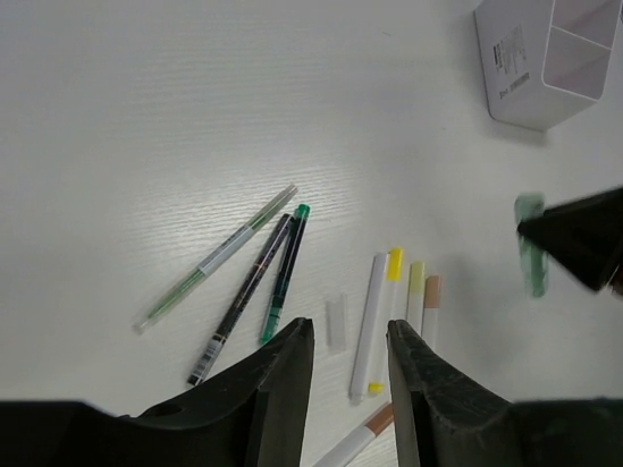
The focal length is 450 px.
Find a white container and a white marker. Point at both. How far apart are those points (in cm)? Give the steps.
White container: pixel (546, 48), depth ≈ 41.2 cm
White marker: pixel (371, 325), depth ≈ 35.6 cm
Difference in the image plane ≈ 30.2 cm
Depth difference = 41.2 - 35.6 = 5.6 cm
Distance = √(difference in the image plane² + depth difference²) = √(30.2² + 5.6²) = 30.7 cm
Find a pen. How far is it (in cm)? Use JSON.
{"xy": [216, 345], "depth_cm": 29.7}
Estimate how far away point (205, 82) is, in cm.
33.6
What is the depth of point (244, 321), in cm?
31.4
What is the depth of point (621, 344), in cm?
51.0
